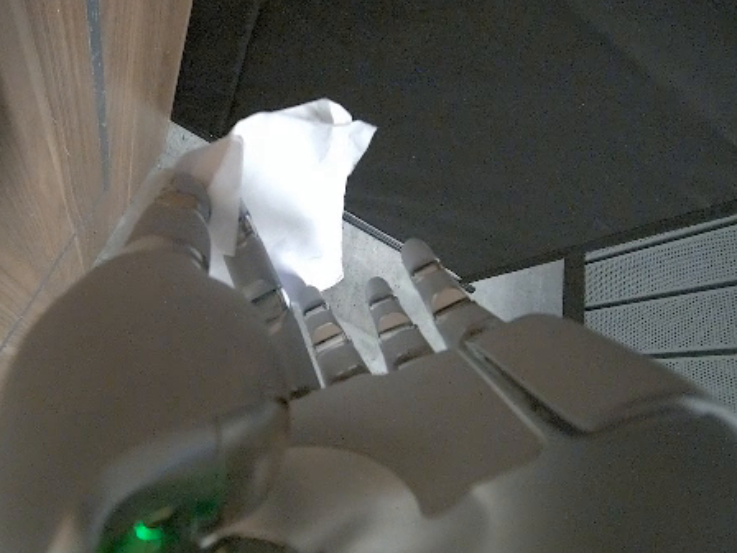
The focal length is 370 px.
Estimate the camera's range to the point at [81, 208]. [millimetres] No need to be exact. Format: JSON

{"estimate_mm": 458}

Compared with the point at [719, 333], is the point at [525, 211] closer to the camera? Format: JSON

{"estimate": true}

Depth-wise, the point at [561, 239] or the point at [660, 264]: which comes first? Format: JSON

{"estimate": "point at [561, 239]"}

Compute the depth of the point at [51, 35] in camera coordinates. [millimetres] No need to be exact. Format: JSON

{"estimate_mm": 241}

What depth does the camera see the point at [208, 120] at? [millimetres] No need to be exact. Format: JSON

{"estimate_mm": 768}

What's the straight distance from the point at [525, 211] over to the point at [51, 35]? [millimetres] No need to be exact. Format: JSON

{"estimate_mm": 777}

